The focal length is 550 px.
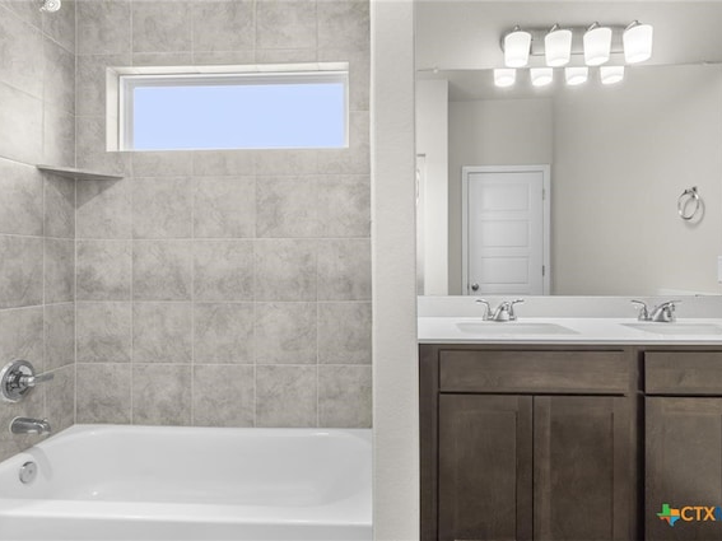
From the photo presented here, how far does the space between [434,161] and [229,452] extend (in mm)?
1582

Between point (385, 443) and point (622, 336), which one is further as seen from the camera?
point (622, 336)

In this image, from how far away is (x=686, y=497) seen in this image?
1.85 meters

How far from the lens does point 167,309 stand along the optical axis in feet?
8.22

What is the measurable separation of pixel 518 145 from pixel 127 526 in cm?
211

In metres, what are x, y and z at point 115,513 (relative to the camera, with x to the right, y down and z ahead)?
(-0.72, 0.71, 1.61)

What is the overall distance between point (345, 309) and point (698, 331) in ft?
4.86

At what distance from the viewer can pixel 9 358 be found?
6.87 feet

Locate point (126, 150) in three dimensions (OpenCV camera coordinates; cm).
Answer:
(-109, -56, 258)

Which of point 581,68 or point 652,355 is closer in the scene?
point 652,355

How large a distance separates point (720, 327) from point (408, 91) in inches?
66.2

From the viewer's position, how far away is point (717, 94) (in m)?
2.48

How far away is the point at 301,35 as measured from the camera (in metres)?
2.46

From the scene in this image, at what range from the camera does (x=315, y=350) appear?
2.47m

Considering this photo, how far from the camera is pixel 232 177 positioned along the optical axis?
2475 millimetres

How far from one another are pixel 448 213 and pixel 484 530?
1315mm

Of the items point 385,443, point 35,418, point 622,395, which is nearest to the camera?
point 385,443

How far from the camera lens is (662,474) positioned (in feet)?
6.08

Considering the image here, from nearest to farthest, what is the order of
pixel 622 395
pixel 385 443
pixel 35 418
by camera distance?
pixel 385 443 → pixel 622 395 → pixel 35 418

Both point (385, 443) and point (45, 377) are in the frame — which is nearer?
point (385, 443)

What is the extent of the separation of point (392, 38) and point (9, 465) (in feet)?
6.57

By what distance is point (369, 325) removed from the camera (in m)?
2.46

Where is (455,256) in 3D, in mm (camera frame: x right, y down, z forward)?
(431, -64, 2533)
